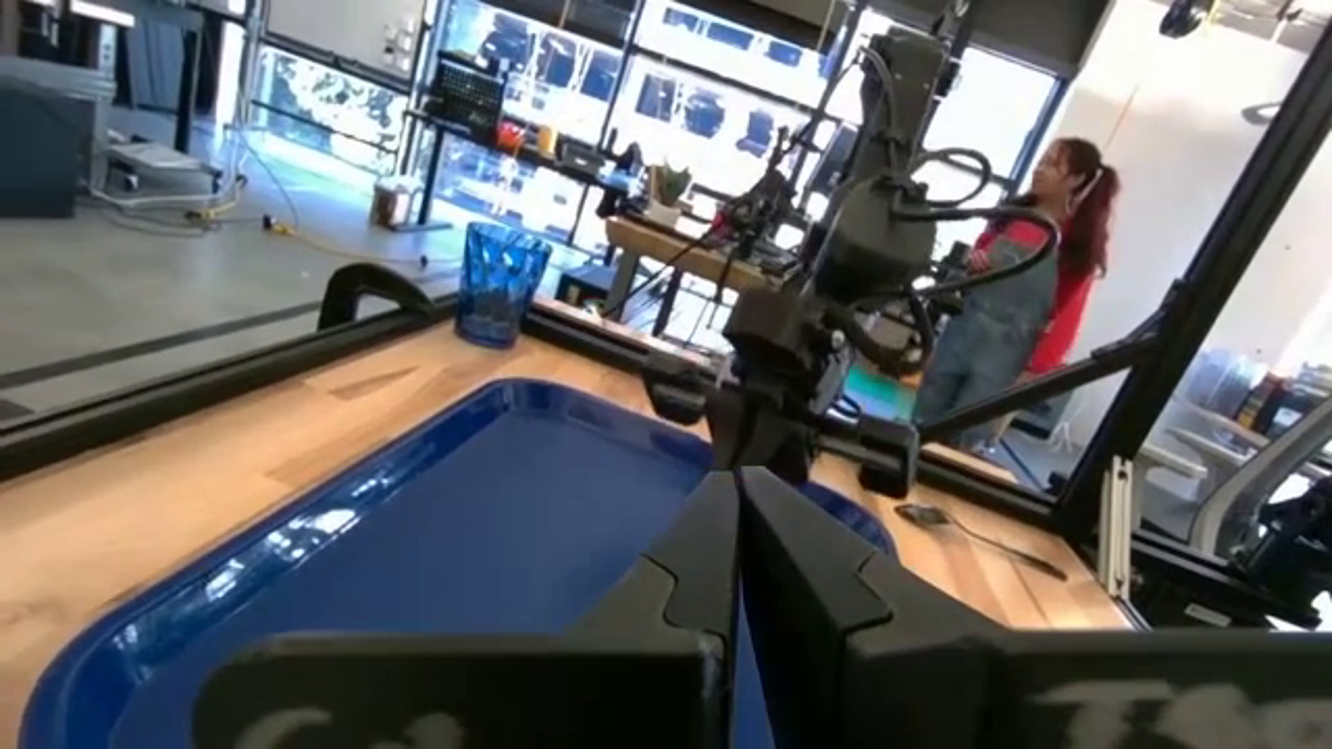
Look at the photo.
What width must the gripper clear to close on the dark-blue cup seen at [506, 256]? Roughly 8cm.
